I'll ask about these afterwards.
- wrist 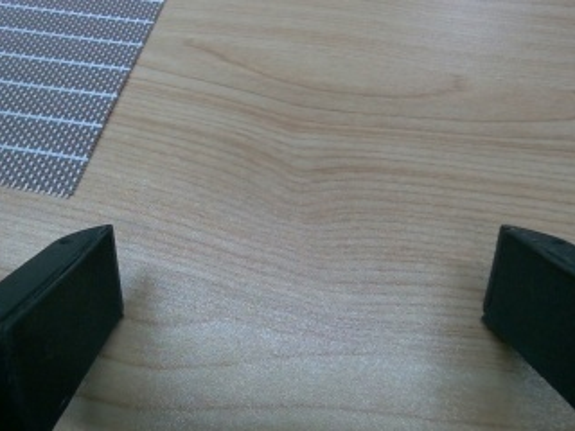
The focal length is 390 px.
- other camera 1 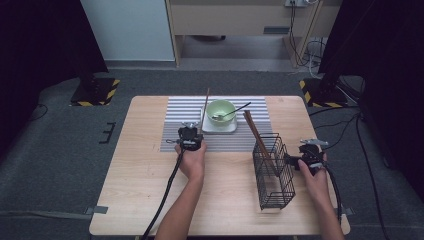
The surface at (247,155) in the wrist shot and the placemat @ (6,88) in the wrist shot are 8.6 cm apart.
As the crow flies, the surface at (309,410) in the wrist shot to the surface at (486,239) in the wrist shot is 6.5 cm.
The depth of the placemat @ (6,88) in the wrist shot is 12.6 cm.
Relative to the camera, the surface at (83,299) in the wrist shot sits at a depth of 6.8 cm.
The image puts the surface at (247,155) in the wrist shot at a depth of 11.8 cm.
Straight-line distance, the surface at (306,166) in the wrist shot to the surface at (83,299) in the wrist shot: 7.1 cm.
